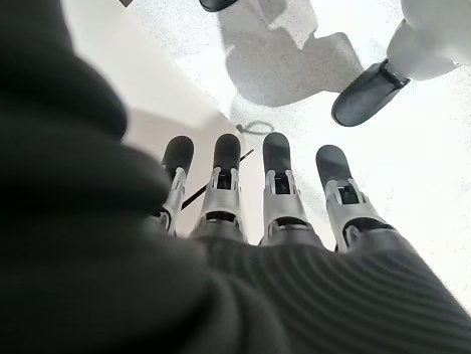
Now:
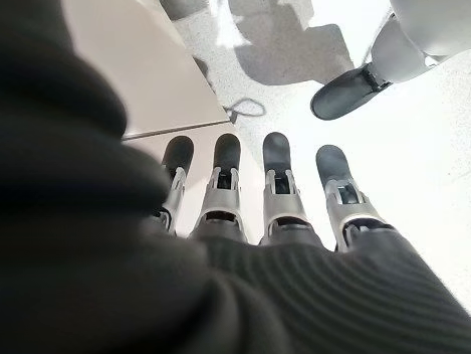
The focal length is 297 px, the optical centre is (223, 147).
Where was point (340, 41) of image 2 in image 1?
[350, 48]
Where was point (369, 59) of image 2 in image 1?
[384, 58]
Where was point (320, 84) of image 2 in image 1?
[336, 93]
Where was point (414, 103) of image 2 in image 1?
[440, 91]
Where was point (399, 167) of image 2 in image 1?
[440, 161]
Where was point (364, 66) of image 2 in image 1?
[381, 65]
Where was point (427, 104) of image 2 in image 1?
[455, 89]
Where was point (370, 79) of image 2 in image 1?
[390, 77]
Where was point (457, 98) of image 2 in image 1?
out of view
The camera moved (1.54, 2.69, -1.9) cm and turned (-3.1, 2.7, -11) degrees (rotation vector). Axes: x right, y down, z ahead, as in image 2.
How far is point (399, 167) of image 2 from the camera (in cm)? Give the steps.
Match in image 1: (440, 161)
Lens distortion: small
Without the rotation = (440, 161) rotated by (3.1, -2.7, 11) degrees = (414, 183)
Shift in y = 183 - 167 = 16 px
Pixels from centre = 183 - 147 = 36 px
Depth = (focal length · move down - pixels from centre · move ahead) / shift = (297 · 2.69 - 36 · (-1.9)) / 16 = (798.93 - (-68.4)) / 16 = 867.33 / 16 = 54.2 cm
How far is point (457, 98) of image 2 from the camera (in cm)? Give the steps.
Match in image 1: out of view, so can't triangulate
Depth by eye ≈ 52.7 cm
